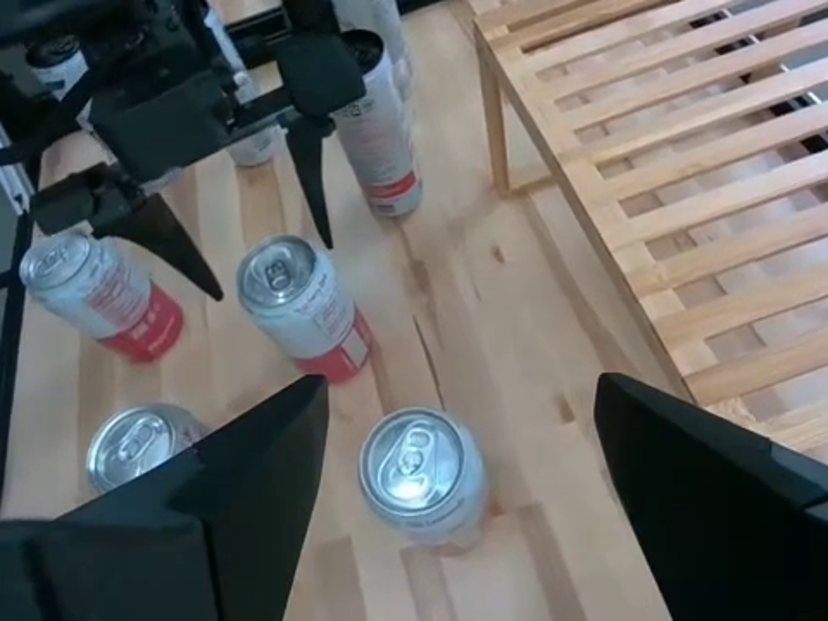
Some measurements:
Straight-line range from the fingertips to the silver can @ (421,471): 18.0 cm.
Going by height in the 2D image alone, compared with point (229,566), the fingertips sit higher.
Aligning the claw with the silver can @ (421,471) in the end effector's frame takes 1.1 cm left and 11.8 cm down.
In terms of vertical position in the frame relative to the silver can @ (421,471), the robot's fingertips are further up.
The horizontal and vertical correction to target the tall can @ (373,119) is 4.7 cm left and 4.0 cm up.
